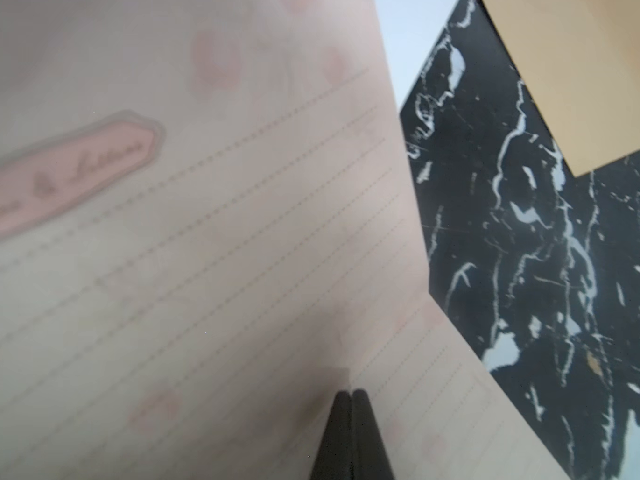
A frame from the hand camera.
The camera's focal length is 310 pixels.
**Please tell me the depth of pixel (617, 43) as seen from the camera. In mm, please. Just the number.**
184

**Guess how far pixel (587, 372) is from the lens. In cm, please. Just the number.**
12.3

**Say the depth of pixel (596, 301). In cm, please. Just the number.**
13.4

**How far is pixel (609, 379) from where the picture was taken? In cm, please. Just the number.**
12.5

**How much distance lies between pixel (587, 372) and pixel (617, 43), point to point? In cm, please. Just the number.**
20.3

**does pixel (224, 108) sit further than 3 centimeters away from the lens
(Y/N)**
Y

